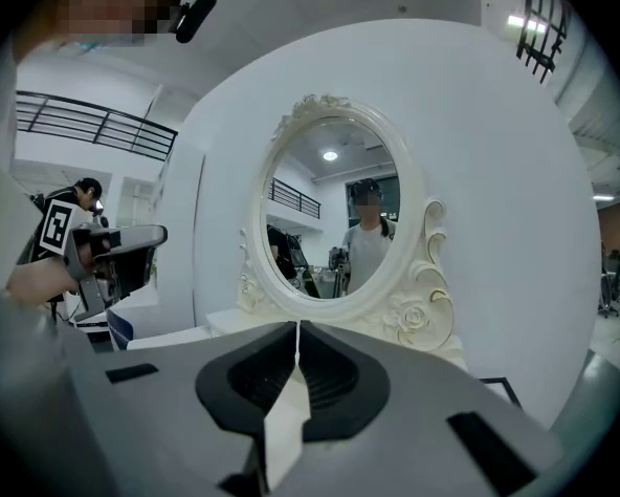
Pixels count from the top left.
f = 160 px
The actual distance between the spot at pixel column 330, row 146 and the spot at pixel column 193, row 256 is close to 42.6 in.
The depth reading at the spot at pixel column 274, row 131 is 19.5 in.
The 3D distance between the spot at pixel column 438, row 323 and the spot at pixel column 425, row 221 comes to 8.0 in.
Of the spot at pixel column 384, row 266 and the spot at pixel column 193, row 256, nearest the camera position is the spot at pixel column 384, row 266.
